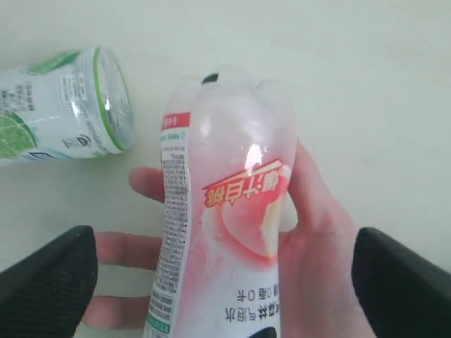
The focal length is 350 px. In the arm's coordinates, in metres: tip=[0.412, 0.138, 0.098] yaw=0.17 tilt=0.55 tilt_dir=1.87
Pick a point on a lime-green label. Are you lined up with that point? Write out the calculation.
Lime-green label: at (65, 58)
Spot straight below the gripper: (228, 252)
Error right in the image ≈ -0.104 m
Error up in the image ≈ 0.106 m
Image right, in the arm's axes = (cos(yaw), sin(yaw)) = (cos(0.17), sin(0.17)) = (0.986, 0.169)
Image up, in the arm's axes = (-sin(yaw), cos(yaw)) = (-0.169, 0.986)
Move = error right × image right + error up × image up = -0.104 × (0.986, 0.169) + 0.106 × (-0.169, 0.986) = (-0.120, 0.087) m
New position = tip + move = (0.412, 0.138) + (-0.120, 0.087) = (0.292, 0.225) m
Distance to move = √((-0.120)² + 0.087²) = 0.148 m
Lined up (within 0.02 m)? 0.148 ≥ 0.02, so no
